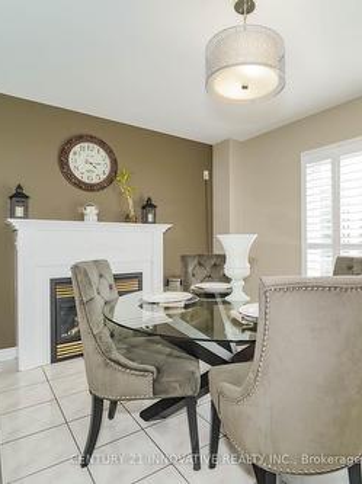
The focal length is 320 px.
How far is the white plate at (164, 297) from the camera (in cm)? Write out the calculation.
Edges: (142, 299), (193, 295)
Physical size ~ 32.1 cm
Size in pixels = sqrt((193 - 142)**2 + (299 - 295)**2) = 51 px
Distance = focal length * physical size / size in pixels = 320 * 32.1 / 51 = 201.4 cm
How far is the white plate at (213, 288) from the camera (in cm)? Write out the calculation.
Edges: (190, 288), (232, 288)
Physical size ~ 30.1 cm
Size in pixels = 232 - 190 = 42 px
Distance = focal length * physical size / size in pixels = 320 * 30.1 / 42 = 229.3 cm
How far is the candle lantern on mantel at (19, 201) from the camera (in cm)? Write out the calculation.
Edges: (19, 183), (19, 218)
Physical size ~ 31.0 cm
Size in pixels = 218 - 183 = 35 px
Distance = focal length * physical size / size in pixels = 320 * 31.0 / 35 = 283.4 cm
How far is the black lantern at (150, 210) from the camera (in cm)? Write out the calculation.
Edges: (149, 196), (147, 223)
Physical size ~ 30.7 cm
Size in pixels = sqrt((149 - 147)**2 + (223 - 196)**2) = 27 px
Distance = focal length * physical size / size in pixels = 320 * 30.7 / 27 = 363.9 cm
